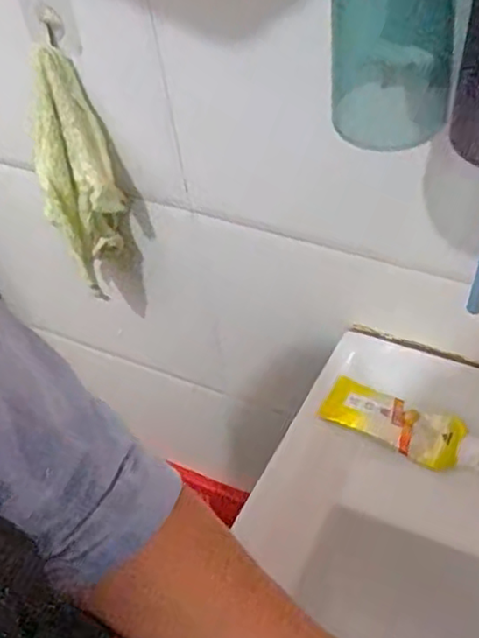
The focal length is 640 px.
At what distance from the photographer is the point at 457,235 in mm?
510

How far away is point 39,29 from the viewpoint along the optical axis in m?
0.594

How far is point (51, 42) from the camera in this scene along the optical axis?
1.957 feet

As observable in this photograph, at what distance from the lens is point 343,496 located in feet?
1.762

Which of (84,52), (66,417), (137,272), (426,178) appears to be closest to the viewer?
(66,417)

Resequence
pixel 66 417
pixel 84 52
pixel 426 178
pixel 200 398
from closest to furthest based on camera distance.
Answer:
pixel 66 417, pixel 426 178, pixel 84 52, pixel 200 398

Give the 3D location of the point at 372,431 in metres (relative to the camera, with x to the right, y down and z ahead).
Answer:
(0.121, 0.102, 0.561)

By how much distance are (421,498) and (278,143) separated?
32.4 centimetres

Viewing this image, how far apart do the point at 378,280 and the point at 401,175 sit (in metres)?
0.127

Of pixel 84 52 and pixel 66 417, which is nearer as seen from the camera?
pixel 66 417

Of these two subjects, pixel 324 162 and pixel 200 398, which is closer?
pixel 324 162

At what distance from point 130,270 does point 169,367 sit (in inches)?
7.48

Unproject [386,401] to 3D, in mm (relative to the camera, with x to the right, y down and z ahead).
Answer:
(136, 77, 572)

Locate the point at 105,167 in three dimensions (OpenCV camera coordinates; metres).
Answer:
(-0.127, -0.143, 0.644)

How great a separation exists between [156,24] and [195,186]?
0.147m

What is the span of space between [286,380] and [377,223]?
0.304 metres

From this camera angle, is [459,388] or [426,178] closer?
[426,178]

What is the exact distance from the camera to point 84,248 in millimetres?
684

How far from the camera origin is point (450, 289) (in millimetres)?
558

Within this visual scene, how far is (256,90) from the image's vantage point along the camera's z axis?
520 mm

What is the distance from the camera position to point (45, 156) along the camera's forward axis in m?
0.628

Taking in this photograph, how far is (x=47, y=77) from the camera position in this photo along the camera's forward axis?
59.3cm

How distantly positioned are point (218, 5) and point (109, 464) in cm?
34.4
